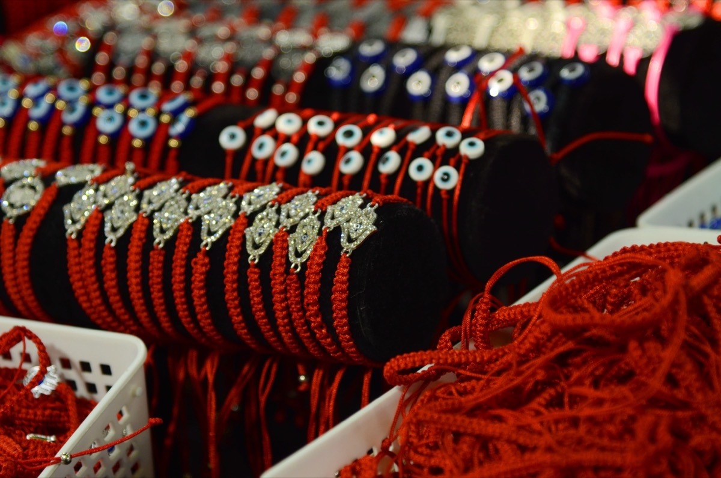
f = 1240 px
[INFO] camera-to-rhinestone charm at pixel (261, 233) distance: 44.6 centimetres
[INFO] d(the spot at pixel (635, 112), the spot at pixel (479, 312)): 15.4 centimetres
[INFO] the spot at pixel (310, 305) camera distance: 43.5 centimetres
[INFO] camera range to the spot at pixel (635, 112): 53.7 centimetres
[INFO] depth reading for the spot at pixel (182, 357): 50.5 centimetres
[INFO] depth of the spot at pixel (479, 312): 43.2 centimetres
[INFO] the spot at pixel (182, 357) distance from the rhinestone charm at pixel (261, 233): 8.7 centimetres
